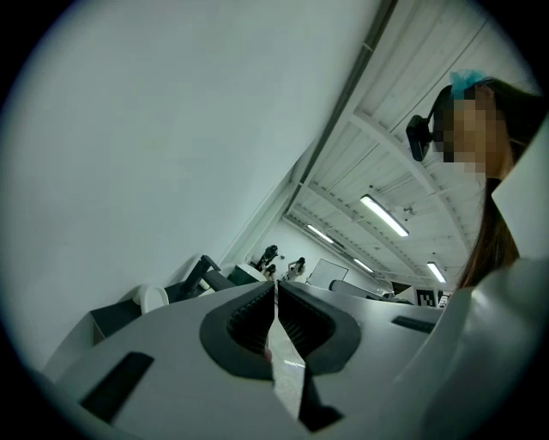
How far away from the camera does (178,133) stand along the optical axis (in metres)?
0.161

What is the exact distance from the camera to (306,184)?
2.736 meters

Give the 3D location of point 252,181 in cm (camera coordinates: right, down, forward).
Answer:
(-10.9, -17.3, 58.3)

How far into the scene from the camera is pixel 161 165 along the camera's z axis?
0.552ft

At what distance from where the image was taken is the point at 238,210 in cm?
64.7

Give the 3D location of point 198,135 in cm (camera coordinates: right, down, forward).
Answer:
(-14.6, -15.7, 19.7)

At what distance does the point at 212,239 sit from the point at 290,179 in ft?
7.917

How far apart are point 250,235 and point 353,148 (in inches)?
89.79

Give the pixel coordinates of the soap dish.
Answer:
(154, 297)

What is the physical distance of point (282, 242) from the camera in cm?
493.9

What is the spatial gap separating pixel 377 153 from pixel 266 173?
5.499 ft

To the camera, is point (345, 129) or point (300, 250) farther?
point (300, 250)

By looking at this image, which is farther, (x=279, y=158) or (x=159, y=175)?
(x=279, y=158)

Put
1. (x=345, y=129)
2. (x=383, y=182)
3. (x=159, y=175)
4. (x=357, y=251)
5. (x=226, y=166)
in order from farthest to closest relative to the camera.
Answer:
(x=357, y=251) → (x=383, y=182) → (x=345, y=129) → (x=226, y=166) → (x=159, y=175)

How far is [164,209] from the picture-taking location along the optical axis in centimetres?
22.7

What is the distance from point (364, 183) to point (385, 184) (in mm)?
368

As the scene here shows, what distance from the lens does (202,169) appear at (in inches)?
10.57

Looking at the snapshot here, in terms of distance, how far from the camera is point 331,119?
4.310 feet
